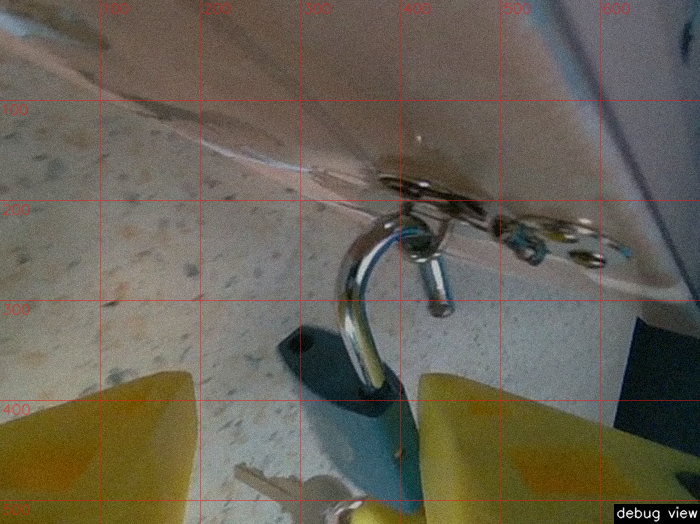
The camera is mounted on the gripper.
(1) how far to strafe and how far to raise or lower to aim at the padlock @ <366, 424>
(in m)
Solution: Right 0.01 metres, down 0.00 metres
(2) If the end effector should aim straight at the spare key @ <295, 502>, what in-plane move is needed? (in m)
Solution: Left 0.00 metres, down 0.04 metres
